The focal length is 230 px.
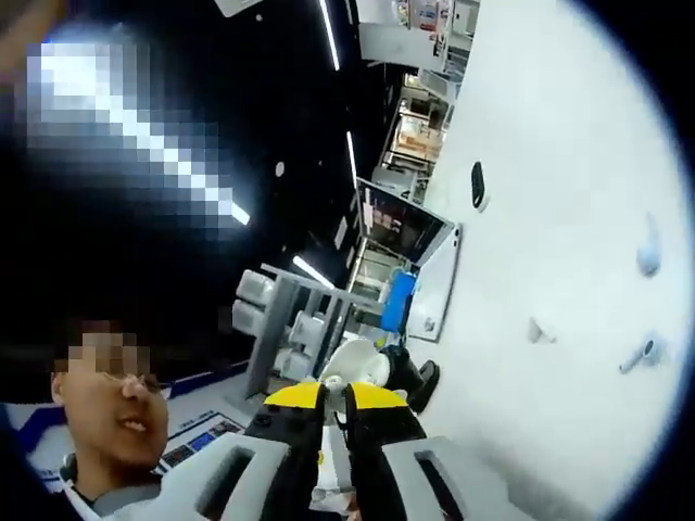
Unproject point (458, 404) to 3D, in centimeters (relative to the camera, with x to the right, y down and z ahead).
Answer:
(15.0, 16.2, 22.4)

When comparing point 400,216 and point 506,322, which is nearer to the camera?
point 506,322

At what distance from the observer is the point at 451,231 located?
45.9 centimetres

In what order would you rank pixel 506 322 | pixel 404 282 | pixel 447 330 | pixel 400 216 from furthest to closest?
pixel 404 282 → pixel 400 216 → pixel 447 330 → pixel 506 322

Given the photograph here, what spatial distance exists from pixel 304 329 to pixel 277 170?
2236 millimetres

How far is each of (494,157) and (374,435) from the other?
43.7 cm

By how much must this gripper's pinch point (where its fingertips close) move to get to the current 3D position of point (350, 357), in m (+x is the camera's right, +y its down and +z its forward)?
(-0.004, -0.003, 0.011)

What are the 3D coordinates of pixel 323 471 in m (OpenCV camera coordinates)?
(-0.015, 0.190, 0.159)

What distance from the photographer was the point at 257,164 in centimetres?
252.0

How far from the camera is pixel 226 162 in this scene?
2.059 m

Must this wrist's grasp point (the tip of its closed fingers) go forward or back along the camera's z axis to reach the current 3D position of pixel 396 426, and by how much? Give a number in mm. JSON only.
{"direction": "back", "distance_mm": 61}

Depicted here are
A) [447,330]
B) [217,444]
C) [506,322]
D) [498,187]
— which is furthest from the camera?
[447,330]

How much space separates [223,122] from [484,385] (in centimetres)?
265.7

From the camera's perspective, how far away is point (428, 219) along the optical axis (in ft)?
1.565

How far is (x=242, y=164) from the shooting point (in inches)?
90.35

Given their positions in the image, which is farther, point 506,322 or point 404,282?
point 404,282

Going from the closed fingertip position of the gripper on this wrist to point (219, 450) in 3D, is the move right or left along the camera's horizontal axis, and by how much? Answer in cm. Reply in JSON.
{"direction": "left", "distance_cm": 4.6}

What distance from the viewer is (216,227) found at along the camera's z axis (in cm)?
235.8

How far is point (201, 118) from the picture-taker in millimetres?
1486

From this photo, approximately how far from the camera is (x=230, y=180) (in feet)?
7.317

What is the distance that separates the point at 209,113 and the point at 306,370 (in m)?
2.715

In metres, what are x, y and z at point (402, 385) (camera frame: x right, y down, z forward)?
(0.037, 0.065, 0.120)

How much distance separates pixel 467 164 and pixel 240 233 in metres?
2.803

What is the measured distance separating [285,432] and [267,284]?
2.365 metres

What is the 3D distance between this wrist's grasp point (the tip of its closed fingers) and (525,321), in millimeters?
165

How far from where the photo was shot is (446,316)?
40.1cm

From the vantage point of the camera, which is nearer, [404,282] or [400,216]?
[400,216]
